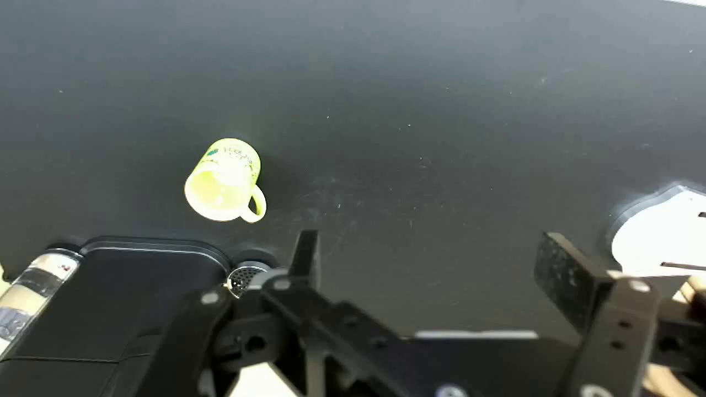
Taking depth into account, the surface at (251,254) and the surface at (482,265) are 0.432 metres apart.
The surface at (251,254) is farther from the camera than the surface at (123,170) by 0.102 metres.
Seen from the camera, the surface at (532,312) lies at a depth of 0.842 metres.
